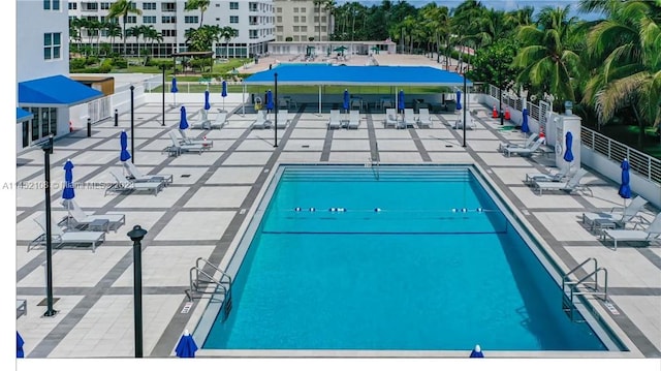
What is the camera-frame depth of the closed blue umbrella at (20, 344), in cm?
935.9
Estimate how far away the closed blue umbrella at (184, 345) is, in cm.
921.1
